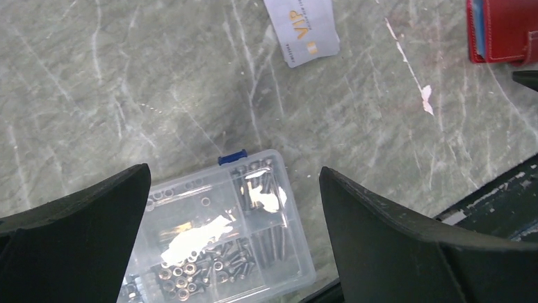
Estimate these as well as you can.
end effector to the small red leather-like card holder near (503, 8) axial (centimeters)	20.5
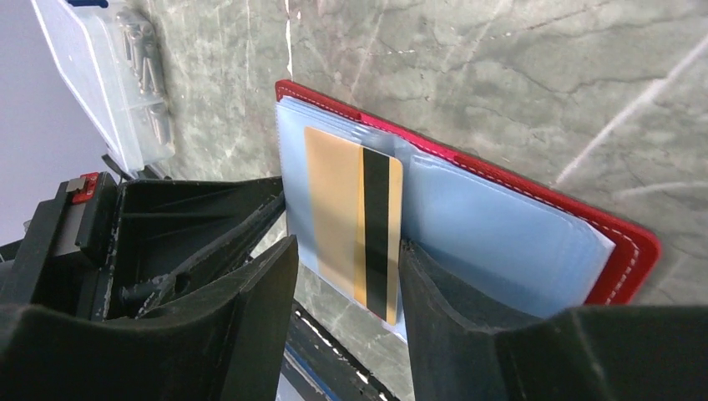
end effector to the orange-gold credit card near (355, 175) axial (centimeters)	1.8
